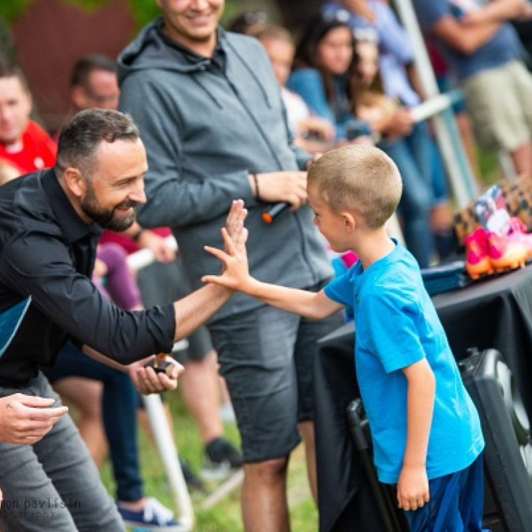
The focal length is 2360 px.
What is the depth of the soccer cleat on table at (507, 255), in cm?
778.9
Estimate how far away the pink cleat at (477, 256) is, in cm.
783.6
